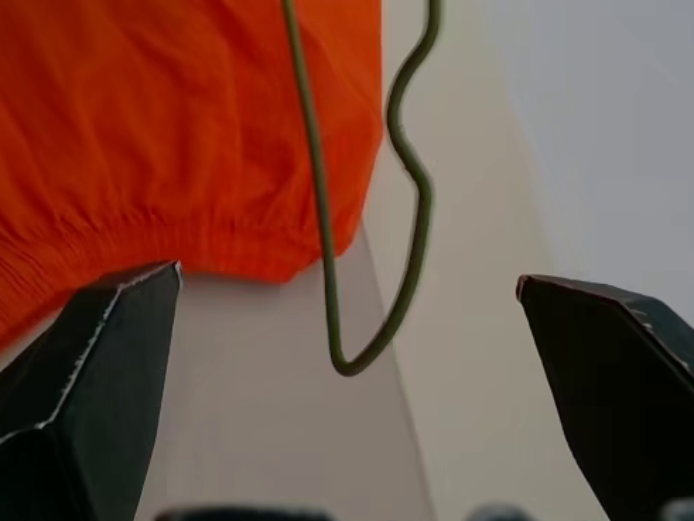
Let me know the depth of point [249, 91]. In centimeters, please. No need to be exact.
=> 32 centimeters.
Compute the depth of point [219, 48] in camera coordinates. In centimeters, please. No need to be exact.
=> 31 centimeters.
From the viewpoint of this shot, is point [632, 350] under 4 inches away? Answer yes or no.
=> Yes.
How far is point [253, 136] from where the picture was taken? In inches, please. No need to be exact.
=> 12 inches.
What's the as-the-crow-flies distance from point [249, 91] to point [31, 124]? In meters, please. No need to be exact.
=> 0.13 meters.
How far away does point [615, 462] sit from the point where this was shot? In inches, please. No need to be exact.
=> 3 inches.
